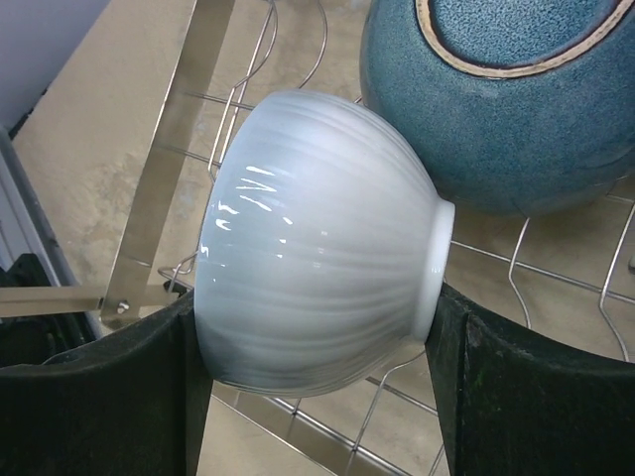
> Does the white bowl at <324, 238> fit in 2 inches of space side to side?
No.
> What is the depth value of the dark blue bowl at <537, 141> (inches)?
Somewhere near 5.2 inches.
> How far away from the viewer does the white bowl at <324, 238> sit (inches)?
The white bowl at <324, 238> sits about 4.0 inches away.
